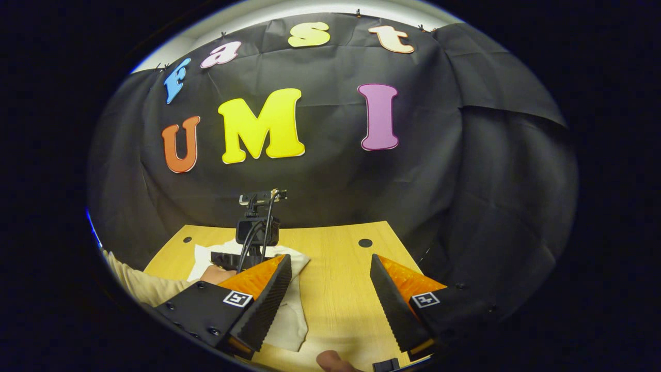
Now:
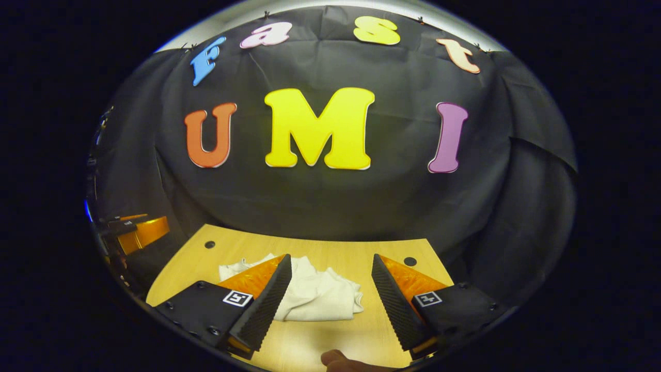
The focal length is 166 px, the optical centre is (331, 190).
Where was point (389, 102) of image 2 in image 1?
[316, 94]
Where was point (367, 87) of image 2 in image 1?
[296, 86]
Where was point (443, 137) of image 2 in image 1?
[371, 115]
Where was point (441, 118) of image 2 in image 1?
[365, 98]
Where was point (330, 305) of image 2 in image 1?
hidden
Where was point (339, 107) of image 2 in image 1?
[272, 106]
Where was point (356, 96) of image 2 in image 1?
[285, 95]
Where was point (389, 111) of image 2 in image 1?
[316, 102]
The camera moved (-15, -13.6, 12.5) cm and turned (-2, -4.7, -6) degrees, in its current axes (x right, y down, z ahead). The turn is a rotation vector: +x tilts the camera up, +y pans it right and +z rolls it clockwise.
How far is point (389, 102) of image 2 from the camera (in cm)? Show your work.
In image 1: (316, 94)
Lens distortion: too large to triangulate
Depth ≈ 41.6 cm
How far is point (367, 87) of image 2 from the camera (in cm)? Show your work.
In image 1: (296, 86)
Lens distortion: too large to triangulate
Depth ≈ 40.3 cm
